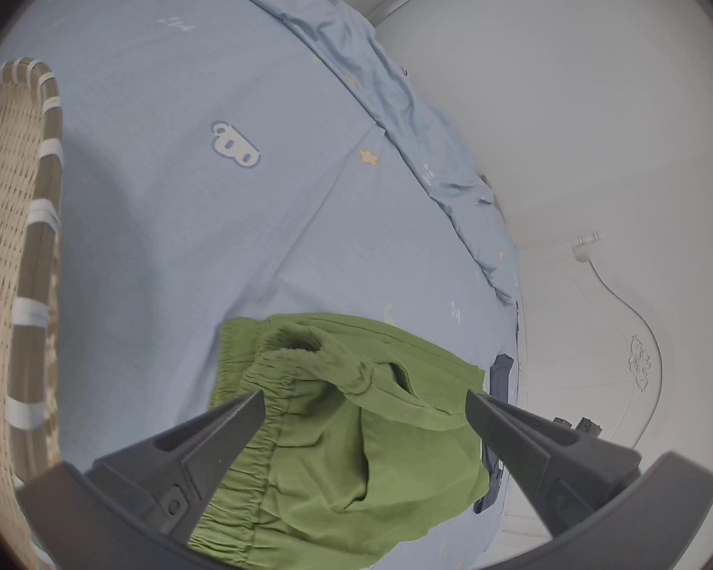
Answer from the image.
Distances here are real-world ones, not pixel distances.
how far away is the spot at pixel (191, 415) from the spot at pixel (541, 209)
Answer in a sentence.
Going straight from the spot at pixel (541, 209) to the spot at pixel (191, 415) covers 186.6 cm.
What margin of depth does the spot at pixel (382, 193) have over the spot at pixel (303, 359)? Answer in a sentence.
The camera's distance to the spot at pixel (382, 193) is greater than its distance to the spot at pixel (303, 359) by 18.3 cm.
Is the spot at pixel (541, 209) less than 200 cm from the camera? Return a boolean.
true
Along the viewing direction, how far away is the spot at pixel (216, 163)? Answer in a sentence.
Seen from the camera, the spot at pixel (216, 163) lies at a depth of 14.2 cm.
